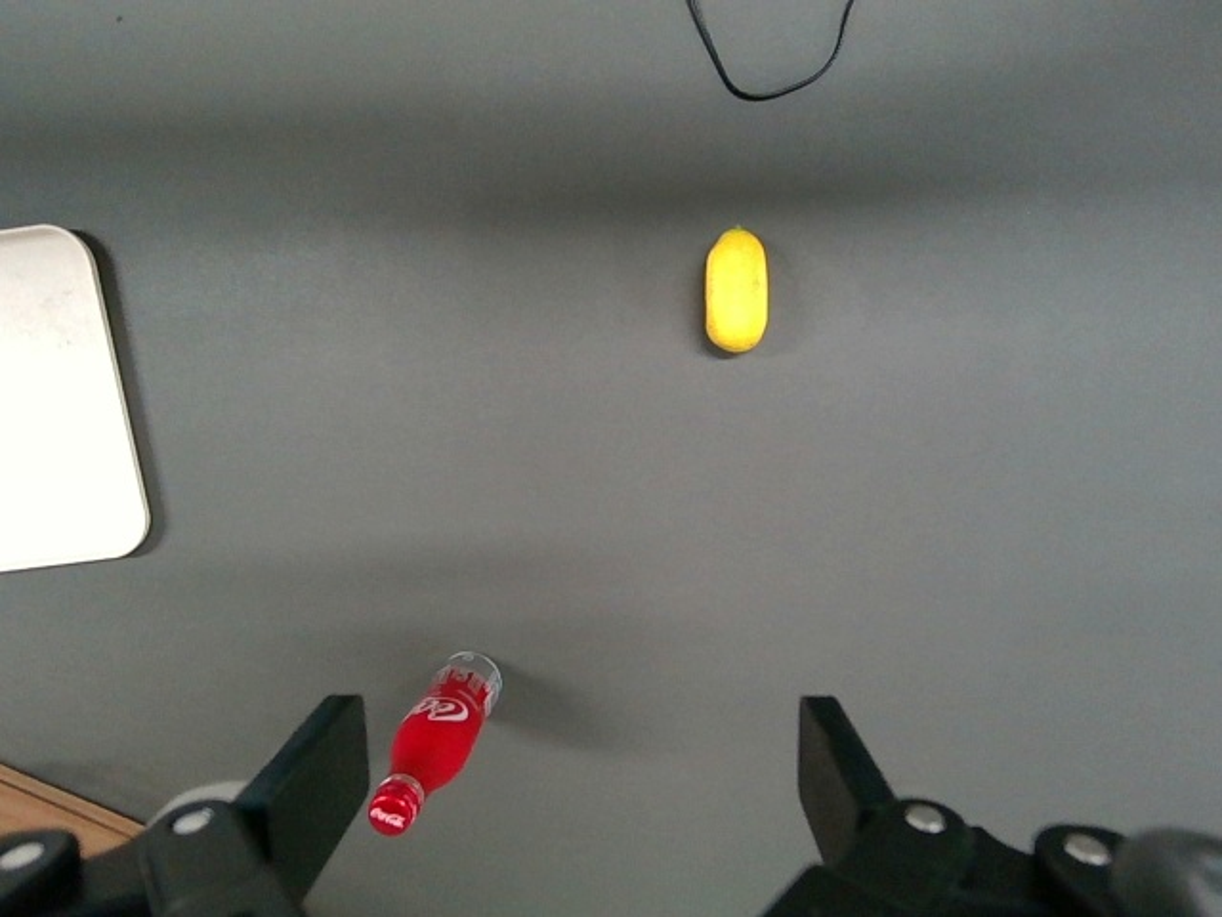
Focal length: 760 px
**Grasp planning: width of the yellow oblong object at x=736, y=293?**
About 4.1 cm

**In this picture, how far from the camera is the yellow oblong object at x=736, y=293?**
About 50.4 cm

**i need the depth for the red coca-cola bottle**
About 49.7 cm

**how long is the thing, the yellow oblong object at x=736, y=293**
About 8.5 cm

